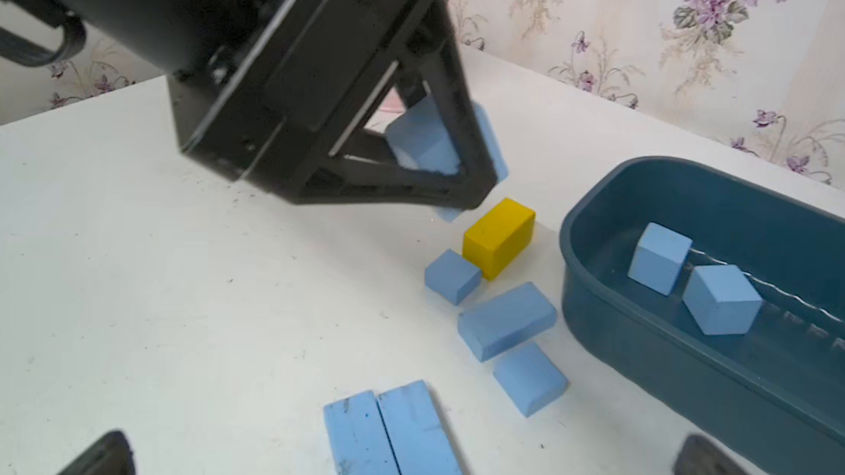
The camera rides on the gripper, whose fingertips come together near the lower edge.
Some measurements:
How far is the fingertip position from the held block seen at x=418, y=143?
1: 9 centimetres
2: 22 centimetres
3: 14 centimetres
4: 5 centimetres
1
